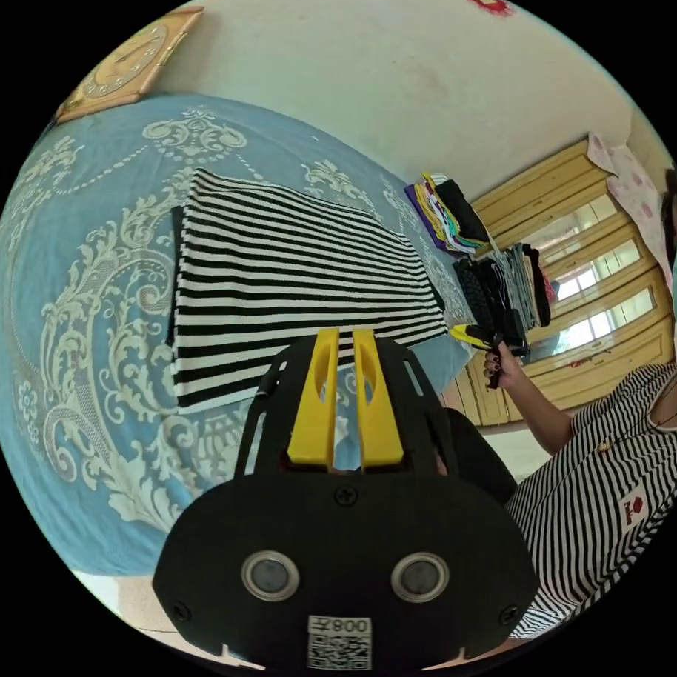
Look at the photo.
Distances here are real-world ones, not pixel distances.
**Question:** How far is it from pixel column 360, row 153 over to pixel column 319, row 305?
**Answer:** 94.4 centimeters

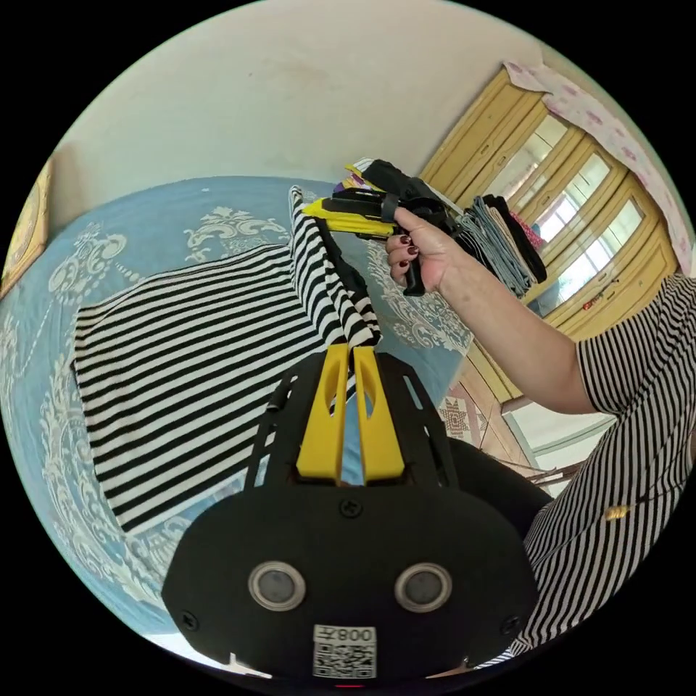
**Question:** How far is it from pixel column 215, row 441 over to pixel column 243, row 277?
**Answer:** 29.5 centimeters

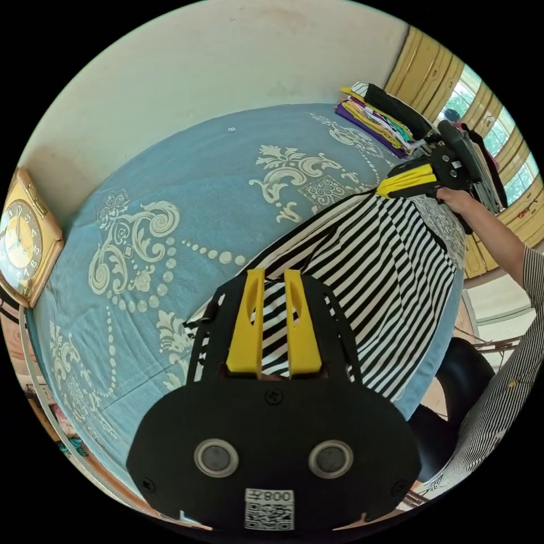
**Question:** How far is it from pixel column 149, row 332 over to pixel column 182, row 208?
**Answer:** 24.0 centimeters

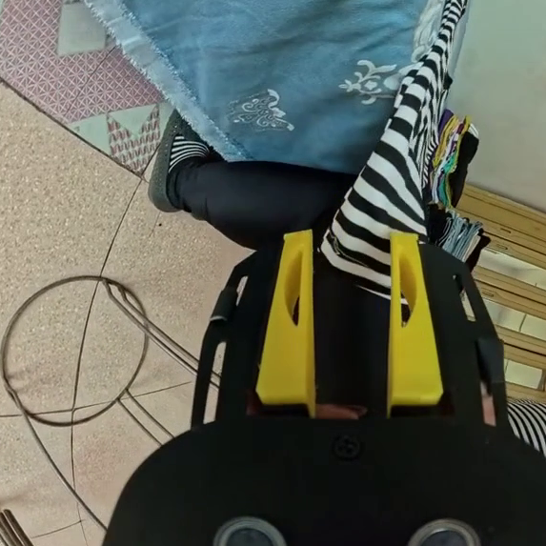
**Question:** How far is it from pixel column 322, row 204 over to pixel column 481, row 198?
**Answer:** 209.2 centimeters

